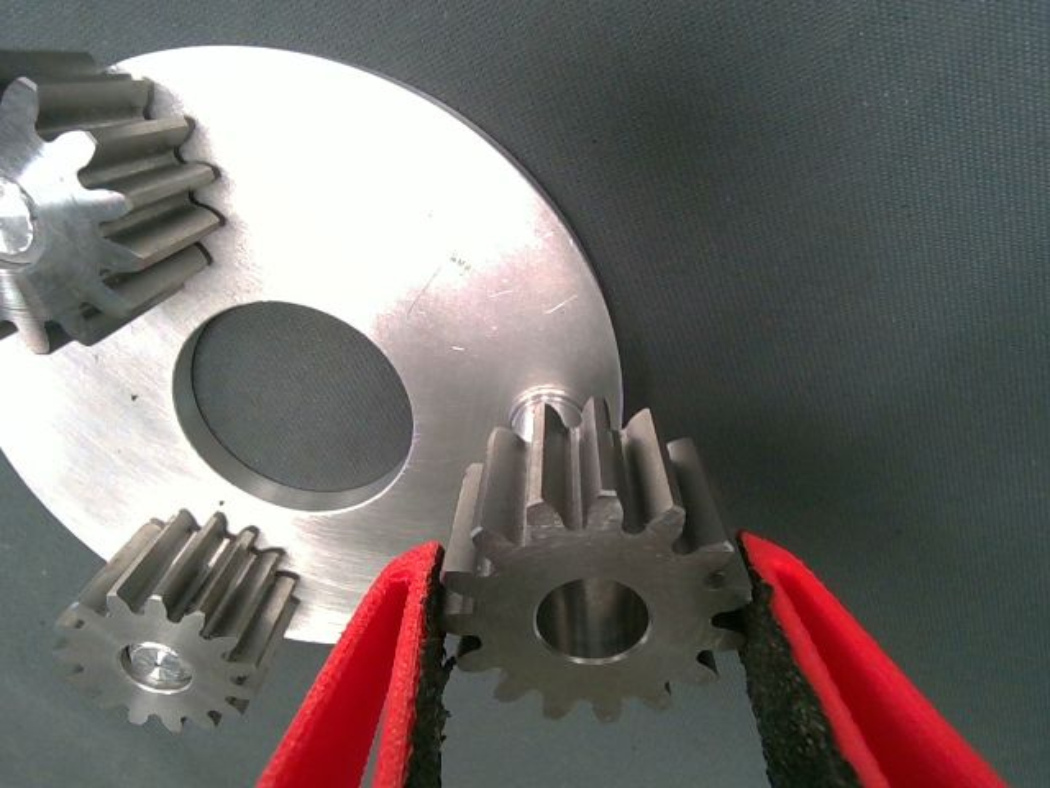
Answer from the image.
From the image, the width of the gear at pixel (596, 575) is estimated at 3.7 cm.
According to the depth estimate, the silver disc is 11.2 cm from the camera.
